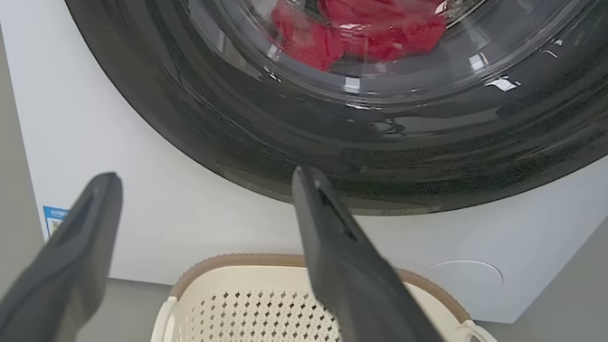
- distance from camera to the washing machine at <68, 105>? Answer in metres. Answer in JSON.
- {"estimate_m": 0.353}
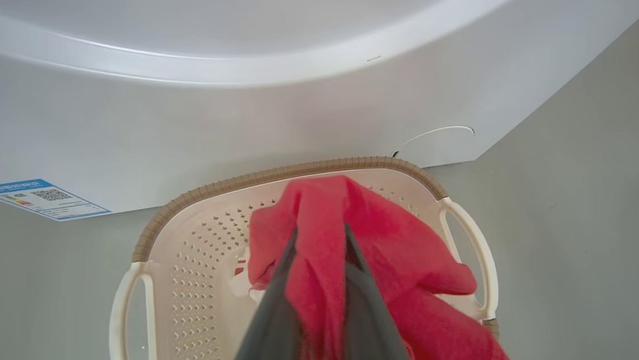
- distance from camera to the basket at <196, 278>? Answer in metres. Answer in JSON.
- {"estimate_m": 0.287}
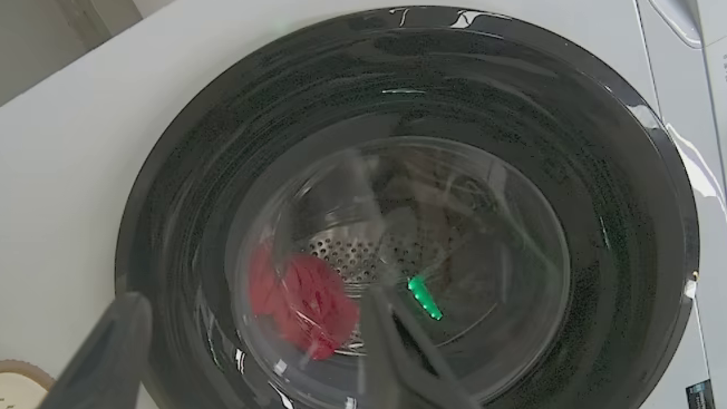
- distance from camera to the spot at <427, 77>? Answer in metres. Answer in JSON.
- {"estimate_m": 0.381}
